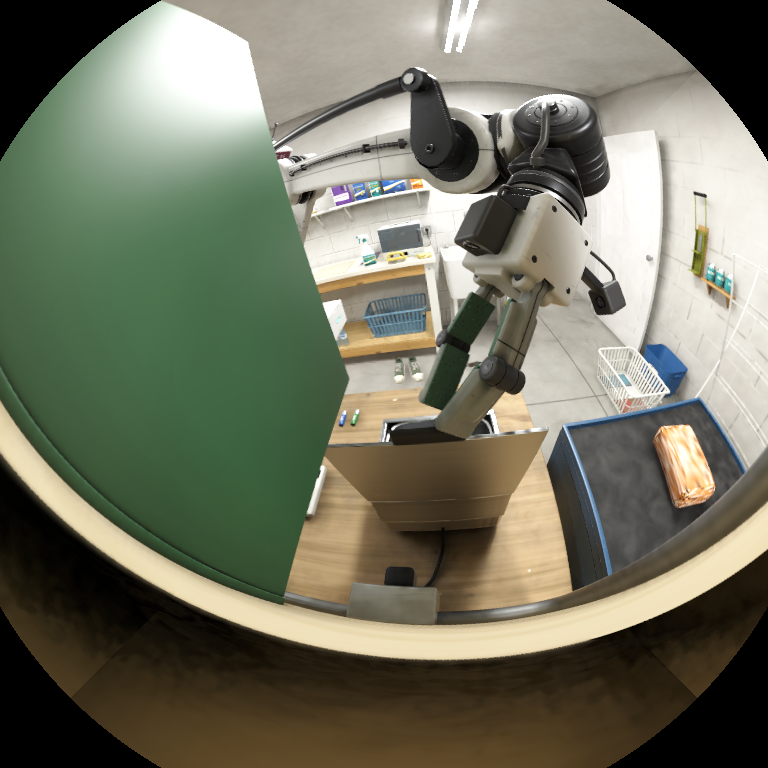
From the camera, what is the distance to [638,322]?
5.221ft

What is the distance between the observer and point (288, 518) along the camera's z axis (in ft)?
0.344

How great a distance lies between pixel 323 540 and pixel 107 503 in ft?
1.639

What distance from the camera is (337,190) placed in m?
1.914

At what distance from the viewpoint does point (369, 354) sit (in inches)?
105.84

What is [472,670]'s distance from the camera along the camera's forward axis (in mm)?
104

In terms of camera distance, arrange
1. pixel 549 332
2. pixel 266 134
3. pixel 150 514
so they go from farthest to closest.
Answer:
pixel 549 332 > pixel 266 134 > pixel 150 514

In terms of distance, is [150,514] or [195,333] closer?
[150,514]

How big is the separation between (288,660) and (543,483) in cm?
50.1

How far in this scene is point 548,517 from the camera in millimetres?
377

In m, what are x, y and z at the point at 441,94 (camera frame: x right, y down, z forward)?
(0.046, -0.232, 0.120)

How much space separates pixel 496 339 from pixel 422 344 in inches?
88.67

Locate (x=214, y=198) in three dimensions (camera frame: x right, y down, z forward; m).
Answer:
(-0.064, -0.070, 0.070)

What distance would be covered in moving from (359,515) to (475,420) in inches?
16.04

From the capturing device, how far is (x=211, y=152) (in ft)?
0.201

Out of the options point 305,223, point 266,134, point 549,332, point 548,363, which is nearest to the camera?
point 266,134

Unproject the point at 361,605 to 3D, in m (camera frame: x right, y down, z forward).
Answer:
(-0.021, 0.210, 0.192)

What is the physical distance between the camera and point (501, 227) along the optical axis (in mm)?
132

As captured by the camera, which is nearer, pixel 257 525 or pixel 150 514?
pixel 150 514

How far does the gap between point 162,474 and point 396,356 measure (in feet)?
8.269

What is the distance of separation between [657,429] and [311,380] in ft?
2.096

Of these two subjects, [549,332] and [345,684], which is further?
[549,332]

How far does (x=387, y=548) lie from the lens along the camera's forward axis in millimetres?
414
